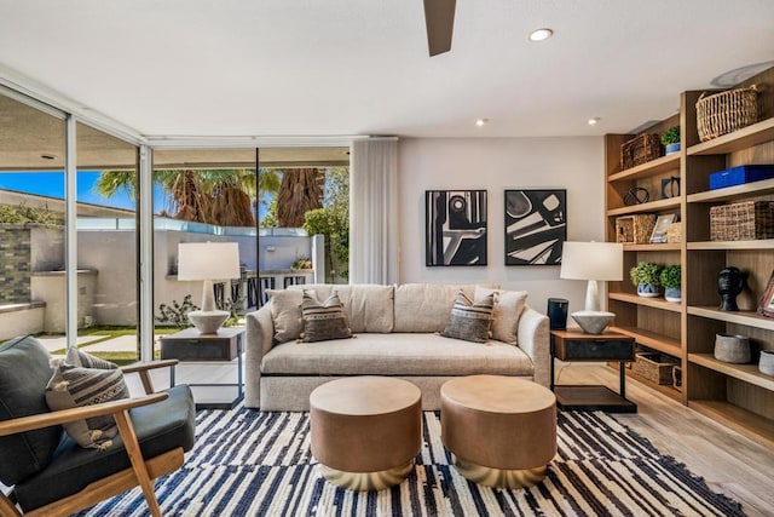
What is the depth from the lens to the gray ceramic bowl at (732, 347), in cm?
286.3
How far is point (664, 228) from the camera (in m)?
3.758
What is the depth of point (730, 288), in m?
2.922
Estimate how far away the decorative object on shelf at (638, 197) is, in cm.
419.1
